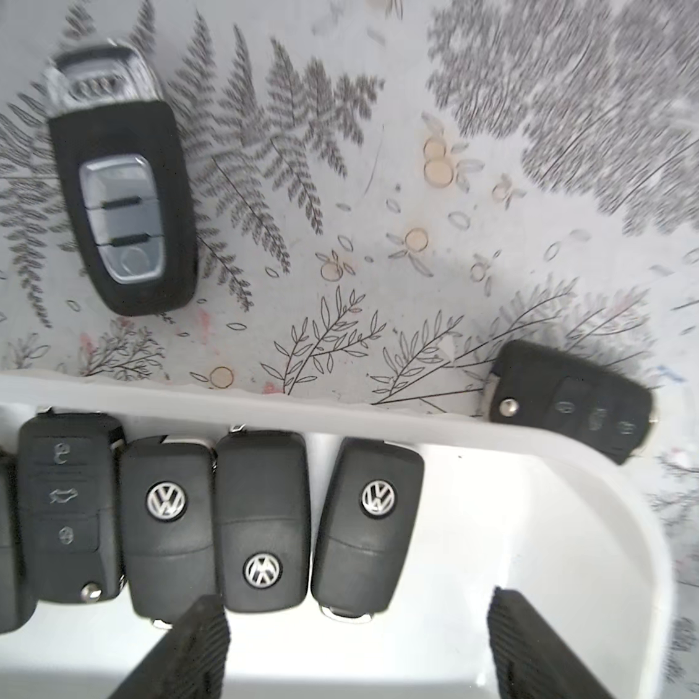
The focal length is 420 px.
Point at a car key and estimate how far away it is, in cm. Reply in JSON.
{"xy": [368, 526], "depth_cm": 15.1}
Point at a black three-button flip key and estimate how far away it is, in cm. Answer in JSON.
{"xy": [569, 401], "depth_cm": 15.2}
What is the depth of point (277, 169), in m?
0.15
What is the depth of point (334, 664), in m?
0.18
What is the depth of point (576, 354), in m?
0.17
